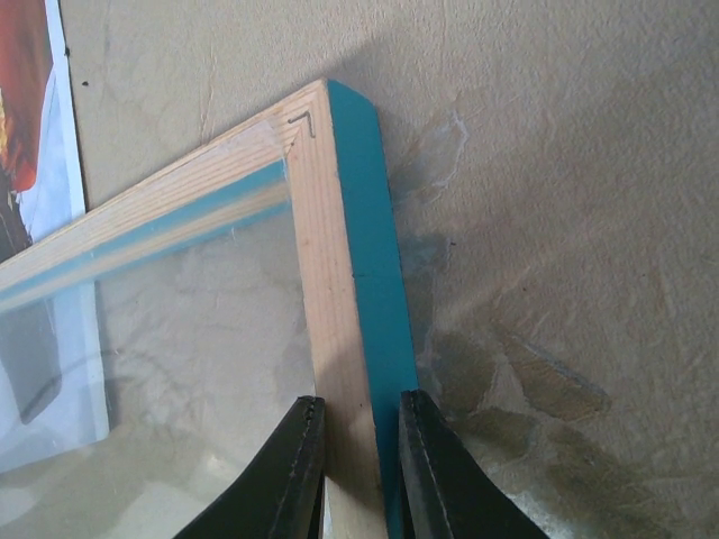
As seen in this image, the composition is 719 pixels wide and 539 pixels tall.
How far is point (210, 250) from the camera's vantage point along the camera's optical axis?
15.2cm

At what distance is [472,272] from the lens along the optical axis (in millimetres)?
96

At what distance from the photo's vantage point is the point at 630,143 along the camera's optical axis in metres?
0.078

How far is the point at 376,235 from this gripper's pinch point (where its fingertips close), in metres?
0.041

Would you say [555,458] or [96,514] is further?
[96,514]

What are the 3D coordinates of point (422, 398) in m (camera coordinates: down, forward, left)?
(0.026, 0.089, -0.013)

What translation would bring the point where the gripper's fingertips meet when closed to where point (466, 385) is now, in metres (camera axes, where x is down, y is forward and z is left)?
(-0.007, 0.000, -0.023)

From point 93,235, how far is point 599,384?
0.177 metres

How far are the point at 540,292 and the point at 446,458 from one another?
4.0 centimetres

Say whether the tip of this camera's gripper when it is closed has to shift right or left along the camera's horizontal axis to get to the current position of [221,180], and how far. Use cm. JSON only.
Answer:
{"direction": "left", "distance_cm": 3.9}

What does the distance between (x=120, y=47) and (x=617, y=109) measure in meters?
0.209

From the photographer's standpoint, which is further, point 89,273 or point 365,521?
point 89,273

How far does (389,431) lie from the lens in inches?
3.46

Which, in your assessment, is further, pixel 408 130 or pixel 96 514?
pixel 96 514

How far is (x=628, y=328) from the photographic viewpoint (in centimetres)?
7.8

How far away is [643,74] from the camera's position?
0.078m

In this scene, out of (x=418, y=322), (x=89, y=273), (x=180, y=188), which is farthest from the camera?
(x=89, y=273)

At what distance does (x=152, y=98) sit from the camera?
0.180 meters

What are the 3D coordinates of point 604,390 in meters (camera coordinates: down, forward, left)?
(0.023, 0.080, -0.045)

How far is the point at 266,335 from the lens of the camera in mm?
134

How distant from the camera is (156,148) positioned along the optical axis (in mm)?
177

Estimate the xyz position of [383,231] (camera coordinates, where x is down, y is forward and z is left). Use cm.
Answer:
(-0.8, 10.2, -0.5)

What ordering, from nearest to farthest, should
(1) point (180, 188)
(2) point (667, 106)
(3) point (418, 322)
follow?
1. (2) point (667, 106)
2. (3) point (418, 322)
3. (1) point (180, 188)

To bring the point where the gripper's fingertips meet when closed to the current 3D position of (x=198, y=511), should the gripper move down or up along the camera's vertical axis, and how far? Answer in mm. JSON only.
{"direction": "down", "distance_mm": 53}

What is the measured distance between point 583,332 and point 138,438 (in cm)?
17.4

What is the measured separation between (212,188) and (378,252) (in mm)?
57

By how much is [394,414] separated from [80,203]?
204 millimetres
